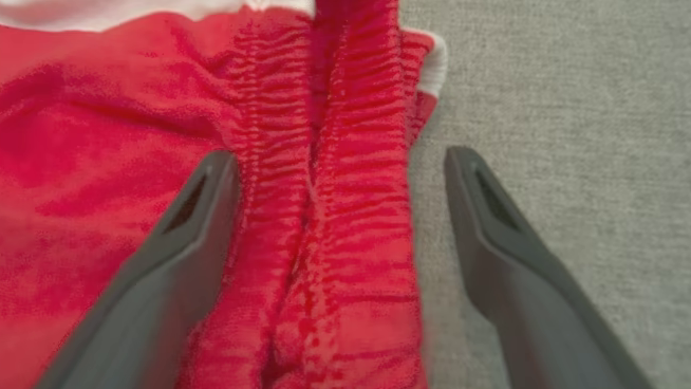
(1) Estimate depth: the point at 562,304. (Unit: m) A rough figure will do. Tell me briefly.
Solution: Depth: 0.07 metres.
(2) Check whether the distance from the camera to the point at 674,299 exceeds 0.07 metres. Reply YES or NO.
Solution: YES
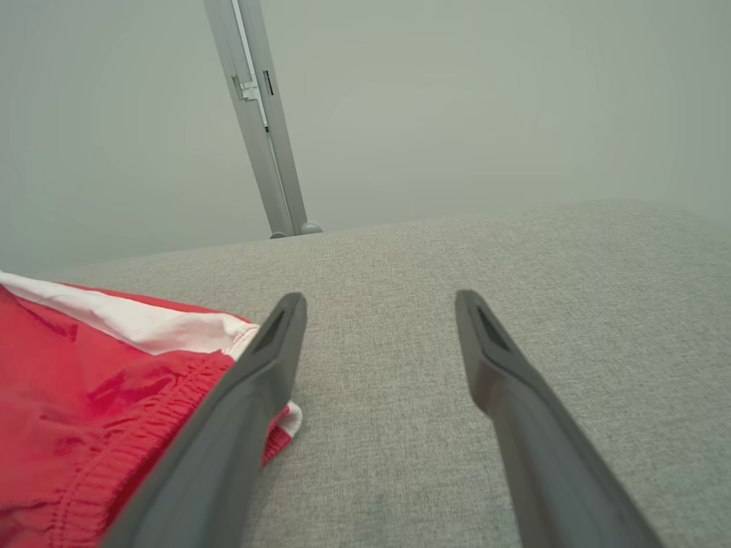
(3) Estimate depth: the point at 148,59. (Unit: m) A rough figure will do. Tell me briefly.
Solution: Depth: 0.55 metres.
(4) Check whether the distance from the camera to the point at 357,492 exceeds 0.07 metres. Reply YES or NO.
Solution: YES
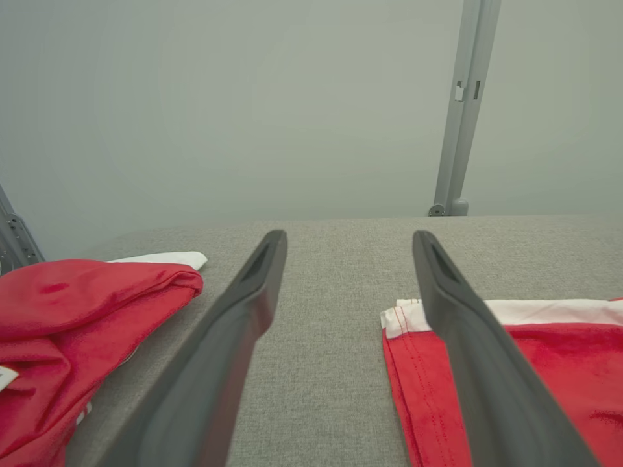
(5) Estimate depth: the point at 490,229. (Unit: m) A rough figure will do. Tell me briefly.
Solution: Depth: 0.37 metres.
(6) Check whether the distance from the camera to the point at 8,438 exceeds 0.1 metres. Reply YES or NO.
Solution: YES
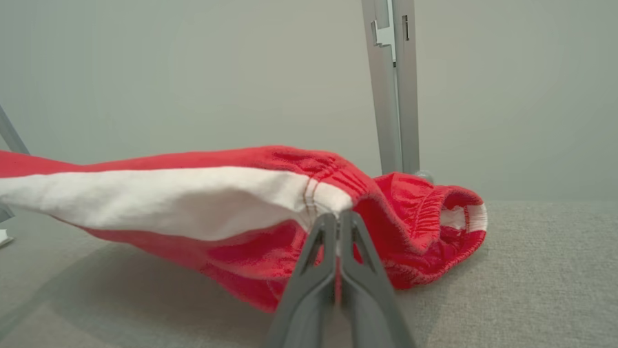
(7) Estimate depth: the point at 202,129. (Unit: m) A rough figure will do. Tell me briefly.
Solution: Depth: 0.72 metres.
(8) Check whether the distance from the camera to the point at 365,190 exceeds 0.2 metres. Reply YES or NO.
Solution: NO
